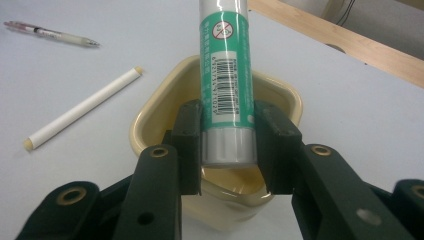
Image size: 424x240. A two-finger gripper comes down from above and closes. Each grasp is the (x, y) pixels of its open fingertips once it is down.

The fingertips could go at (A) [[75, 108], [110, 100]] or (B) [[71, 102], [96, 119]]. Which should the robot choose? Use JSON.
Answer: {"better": "B", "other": "slips"}

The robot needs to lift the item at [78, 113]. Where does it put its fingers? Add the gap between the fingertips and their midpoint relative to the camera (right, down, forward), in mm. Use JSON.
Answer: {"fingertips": [[84, 97], [100, 112]], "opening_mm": 32, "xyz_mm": [-138, -17, 249]}

